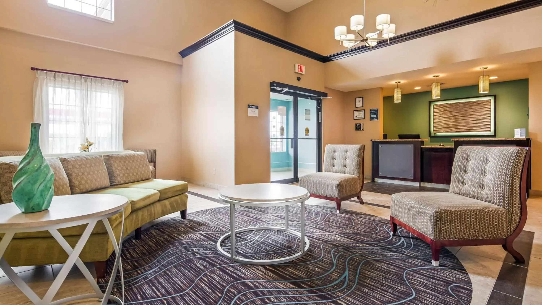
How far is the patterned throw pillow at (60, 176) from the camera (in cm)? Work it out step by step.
Endpoints: (55, 157), (62, 195)
Real span ≈ 34.1 cm
Apparent span = √((62 − 55)² + (195 − 157)²) = 39 px
Focal length ≈ 260 px
Depth = focal length × real span ÷ apparent span = 260 × 34.1 ÷ 39 = 227.3 cm
